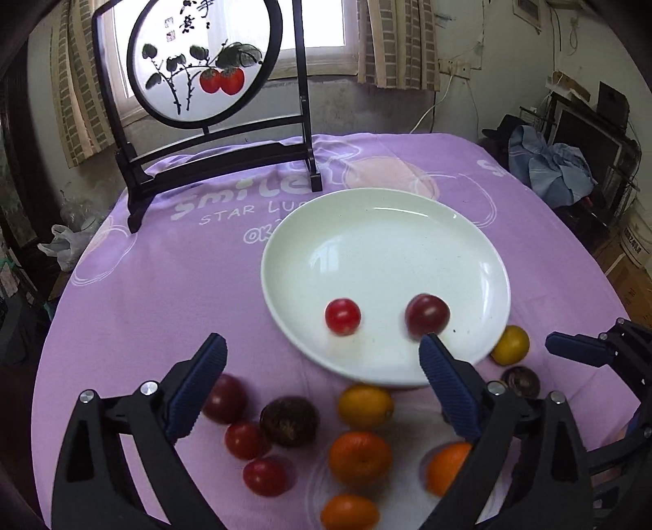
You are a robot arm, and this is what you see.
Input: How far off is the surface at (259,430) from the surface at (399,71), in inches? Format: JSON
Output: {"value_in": 38.8}
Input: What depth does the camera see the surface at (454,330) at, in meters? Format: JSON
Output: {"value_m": 0.204}
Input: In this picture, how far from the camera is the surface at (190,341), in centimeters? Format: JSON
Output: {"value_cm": 21.7}
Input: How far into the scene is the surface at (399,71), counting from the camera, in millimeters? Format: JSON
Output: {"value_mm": 636}
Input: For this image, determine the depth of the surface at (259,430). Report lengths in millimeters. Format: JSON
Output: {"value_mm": 156}
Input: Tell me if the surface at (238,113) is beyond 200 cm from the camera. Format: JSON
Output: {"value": false}
